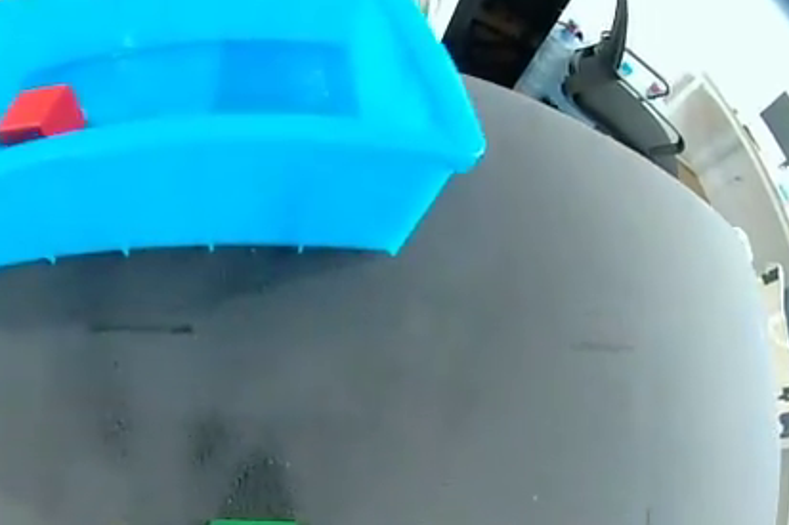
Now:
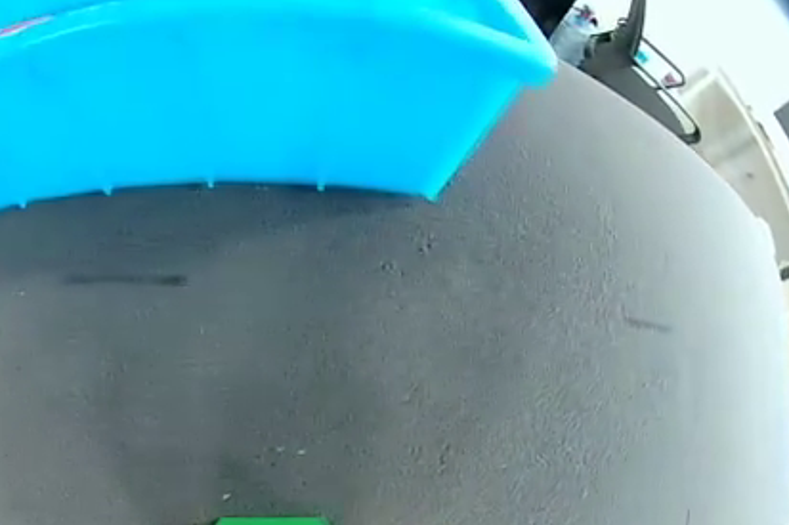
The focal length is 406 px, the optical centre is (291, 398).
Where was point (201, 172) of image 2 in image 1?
[203, 239]
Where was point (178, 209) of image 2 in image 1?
[184, 267]
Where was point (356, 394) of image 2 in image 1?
[331, 419]
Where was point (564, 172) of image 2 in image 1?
[524, 212]
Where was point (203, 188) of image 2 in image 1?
[205, 250]
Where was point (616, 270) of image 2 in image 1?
[572, 298]
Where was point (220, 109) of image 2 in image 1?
[215, 189]
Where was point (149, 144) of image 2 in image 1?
[159, 214]
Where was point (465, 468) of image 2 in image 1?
[426, 479]
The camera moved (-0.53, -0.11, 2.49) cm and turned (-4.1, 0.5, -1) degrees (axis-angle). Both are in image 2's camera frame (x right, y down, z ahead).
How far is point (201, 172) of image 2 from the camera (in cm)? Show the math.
Same point in image 1: (203, 239)
Lens distortion: too large to triangulate
Estimated depth ≈ 10.4 cm
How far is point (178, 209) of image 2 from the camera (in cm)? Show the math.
Same point in image 1: (184, 267)
Lens distortion: too large to triangulate
Estimated depth ≈ 10.6 cm
